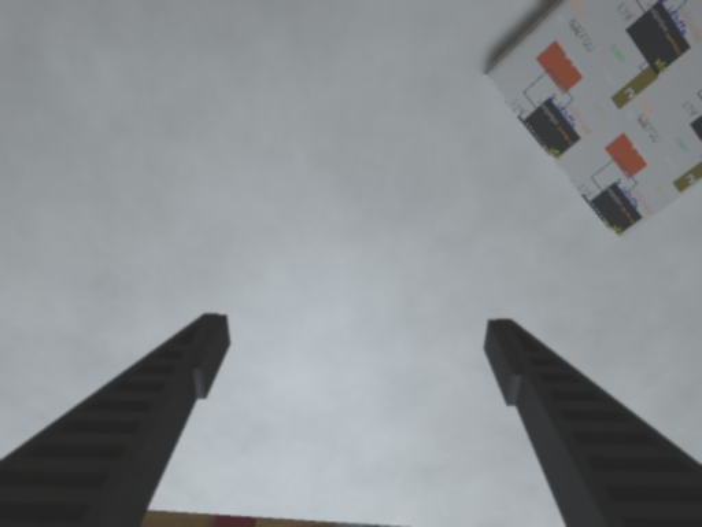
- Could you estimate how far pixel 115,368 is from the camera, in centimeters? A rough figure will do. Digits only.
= 34
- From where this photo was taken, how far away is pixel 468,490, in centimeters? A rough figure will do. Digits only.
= 38
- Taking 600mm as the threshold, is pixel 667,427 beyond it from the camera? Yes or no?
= no
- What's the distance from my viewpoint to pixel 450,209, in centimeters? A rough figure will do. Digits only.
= 28
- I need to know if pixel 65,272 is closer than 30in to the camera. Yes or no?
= yes
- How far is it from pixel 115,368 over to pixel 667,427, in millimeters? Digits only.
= 416
